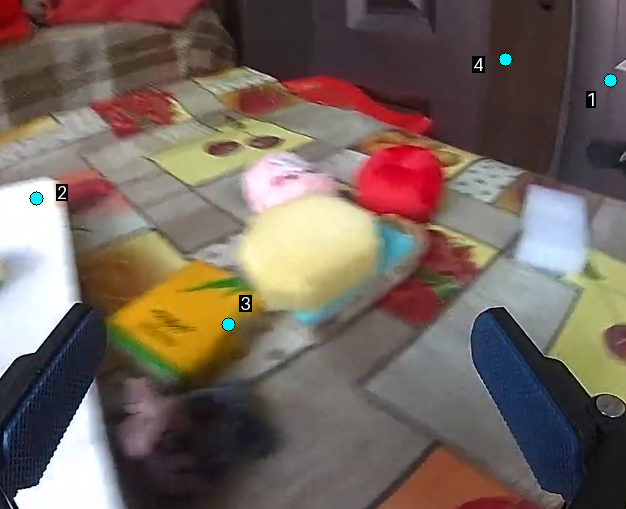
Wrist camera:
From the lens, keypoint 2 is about 29.2 centimeters away.
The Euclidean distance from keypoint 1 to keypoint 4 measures 18.8 centimeters.
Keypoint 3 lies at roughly 20.6 centimeters from the camera.
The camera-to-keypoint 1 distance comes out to 50.6 centimeters.
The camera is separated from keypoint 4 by 50.0 centimeters.
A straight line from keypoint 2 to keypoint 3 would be 20.6 centimeters long.
